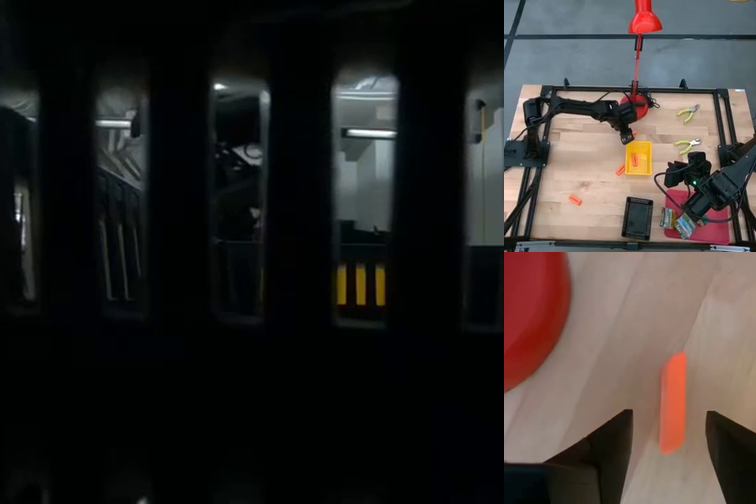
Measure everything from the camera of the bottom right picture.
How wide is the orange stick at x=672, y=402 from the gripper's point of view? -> It's about 0.6 in across.
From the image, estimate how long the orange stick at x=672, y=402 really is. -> 2.5 in end to end.
